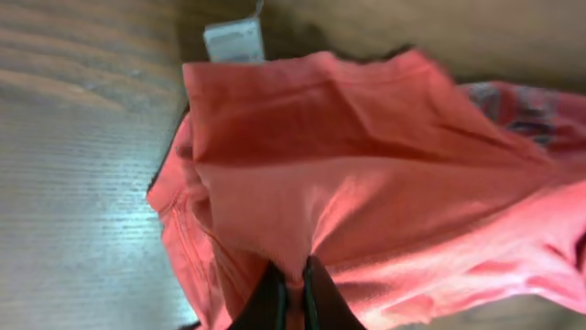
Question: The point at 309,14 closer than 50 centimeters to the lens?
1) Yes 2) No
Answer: 1)

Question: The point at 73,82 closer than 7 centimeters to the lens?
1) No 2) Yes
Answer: 1)

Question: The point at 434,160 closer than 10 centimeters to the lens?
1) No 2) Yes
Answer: 1)

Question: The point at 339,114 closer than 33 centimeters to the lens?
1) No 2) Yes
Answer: 2)

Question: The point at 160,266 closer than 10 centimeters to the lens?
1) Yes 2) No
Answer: 2)

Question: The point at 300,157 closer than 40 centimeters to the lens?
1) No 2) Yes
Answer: 2)

